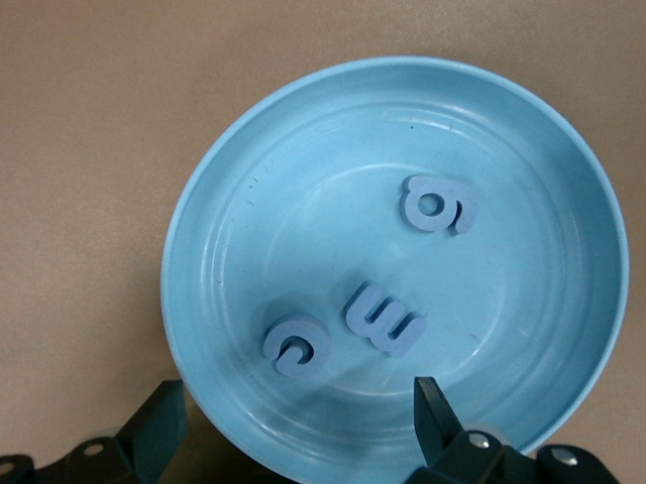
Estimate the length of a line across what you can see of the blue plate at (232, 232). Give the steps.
Real span: about 19.6 cm
Opposite edges: (163, 322), (621, 215)
Apparent span = sqrt((621 - 163)^2 + (322 - 215)^2) = 470 px
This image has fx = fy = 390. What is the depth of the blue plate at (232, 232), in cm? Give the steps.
Distance = focal length * real span / apparent span = 390 * 19.6 / 470 = 16.3 cm
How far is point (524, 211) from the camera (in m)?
0.17
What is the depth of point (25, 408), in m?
0.21
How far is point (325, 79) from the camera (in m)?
0.15
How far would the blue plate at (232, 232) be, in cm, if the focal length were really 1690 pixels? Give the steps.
Distance = focal length * real span / apparent span = 1690 * 19.6 / 470 = 70.5 cm
